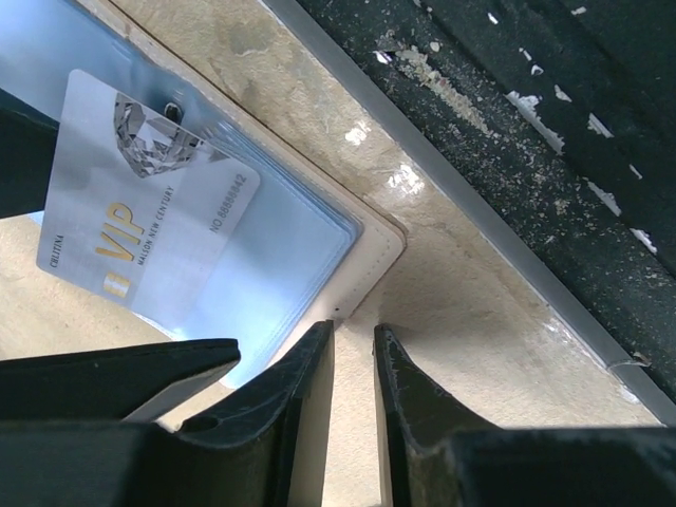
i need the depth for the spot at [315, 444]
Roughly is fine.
Roughly 10 cm.

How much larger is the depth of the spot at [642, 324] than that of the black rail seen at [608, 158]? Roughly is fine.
Roughly 3 cm.

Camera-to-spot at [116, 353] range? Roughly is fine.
Roughly 10 cm.

